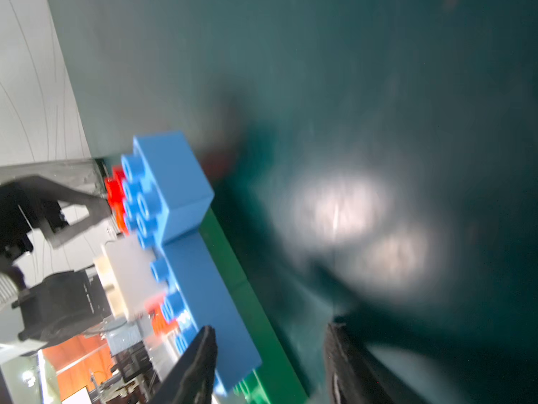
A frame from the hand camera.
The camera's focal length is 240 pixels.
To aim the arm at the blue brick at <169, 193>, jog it 34 millimeters left and 53 millimeters up.
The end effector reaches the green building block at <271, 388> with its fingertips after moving 5 millimeters right, 36 millimeters down and 4 millimeters forward.
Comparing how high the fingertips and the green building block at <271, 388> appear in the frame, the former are higher.
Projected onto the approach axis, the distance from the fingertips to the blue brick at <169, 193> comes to 17 millimeters.
